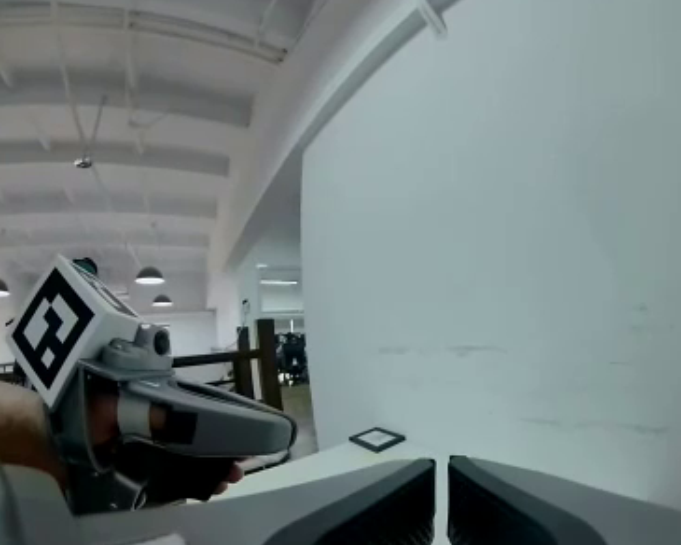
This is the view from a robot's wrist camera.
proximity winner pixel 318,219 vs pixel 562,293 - Pixel 562,293
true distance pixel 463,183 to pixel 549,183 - 8.5 in
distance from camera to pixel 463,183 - 24.4 in
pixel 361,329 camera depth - 38.0 in
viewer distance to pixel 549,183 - 17.0 in
